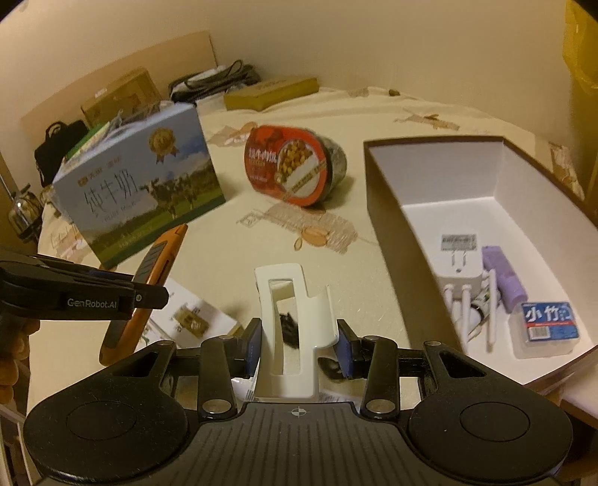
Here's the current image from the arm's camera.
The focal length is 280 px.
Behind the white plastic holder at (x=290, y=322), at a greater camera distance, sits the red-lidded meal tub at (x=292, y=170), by 0.18 metres.
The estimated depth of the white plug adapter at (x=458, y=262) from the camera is 0.27 metres.
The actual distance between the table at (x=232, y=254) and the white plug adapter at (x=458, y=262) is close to 0.31 metres.
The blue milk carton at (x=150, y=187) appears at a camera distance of 0.42 metres.
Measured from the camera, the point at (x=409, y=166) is 0.38 metres away.
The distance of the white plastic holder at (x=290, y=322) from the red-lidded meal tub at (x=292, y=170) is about 0.28 metres.
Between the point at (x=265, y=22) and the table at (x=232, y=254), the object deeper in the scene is the point at (x=265, y=22).
